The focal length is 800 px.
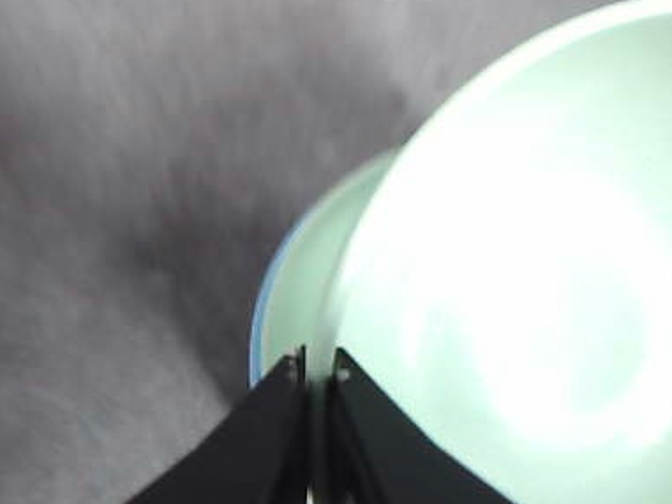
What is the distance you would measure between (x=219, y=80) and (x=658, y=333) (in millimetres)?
210

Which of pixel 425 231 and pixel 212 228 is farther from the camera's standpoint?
pixel 212 228

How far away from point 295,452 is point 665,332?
107 mm

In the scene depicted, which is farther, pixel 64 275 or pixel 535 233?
pixel 64 275

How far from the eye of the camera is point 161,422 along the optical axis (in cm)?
28.1

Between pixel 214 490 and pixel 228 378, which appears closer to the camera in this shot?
pixel 214 490

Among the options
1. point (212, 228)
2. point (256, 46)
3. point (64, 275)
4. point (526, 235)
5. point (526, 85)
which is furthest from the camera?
point (256, 46)

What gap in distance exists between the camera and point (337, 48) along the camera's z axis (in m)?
0.352

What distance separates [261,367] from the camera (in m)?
0.264

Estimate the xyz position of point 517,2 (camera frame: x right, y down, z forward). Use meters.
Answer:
(0.089, -0.123, 0.392)

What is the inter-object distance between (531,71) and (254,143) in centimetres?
19.0

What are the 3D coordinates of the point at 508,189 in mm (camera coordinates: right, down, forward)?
(36, -13, 166)

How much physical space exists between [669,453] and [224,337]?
16.3 cm

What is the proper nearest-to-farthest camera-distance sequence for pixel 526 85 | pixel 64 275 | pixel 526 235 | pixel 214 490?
pixel 214 490, pixel 526 85, pixel 526 235, pixel 64 275

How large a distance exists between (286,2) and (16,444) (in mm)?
211

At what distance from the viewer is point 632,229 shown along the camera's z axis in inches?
6.92

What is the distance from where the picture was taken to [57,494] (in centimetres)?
26.3

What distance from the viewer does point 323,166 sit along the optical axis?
1.090 feet

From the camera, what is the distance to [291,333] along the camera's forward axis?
0.853 ft

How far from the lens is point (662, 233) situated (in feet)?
0.577

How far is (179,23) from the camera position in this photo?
331 mm

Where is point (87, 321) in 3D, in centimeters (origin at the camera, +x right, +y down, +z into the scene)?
(-8.8, 2.5, 28.3)
